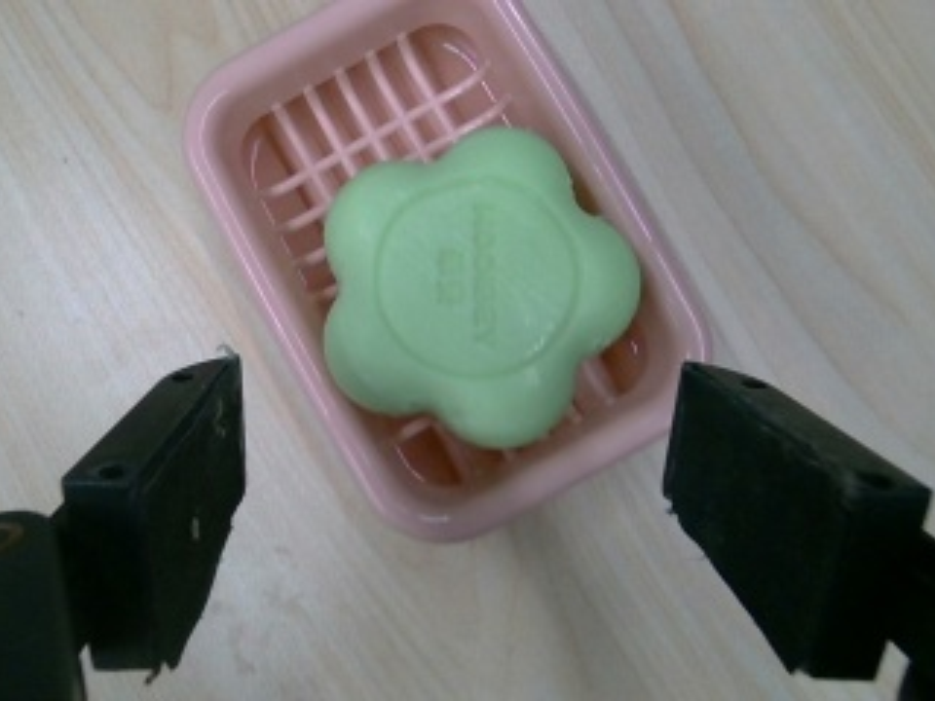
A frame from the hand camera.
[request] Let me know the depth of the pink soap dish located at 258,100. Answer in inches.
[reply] 5.8 in, roughly.
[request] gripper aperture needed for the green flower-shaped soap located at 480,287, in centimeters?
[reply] I'd say 6.0 cm.
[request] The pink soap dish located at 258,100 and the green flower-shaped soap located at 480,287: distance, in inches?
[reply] It comes to 2.8 in.
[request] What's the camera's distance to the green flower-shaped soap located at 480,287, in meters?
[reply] 0.119 m or so.
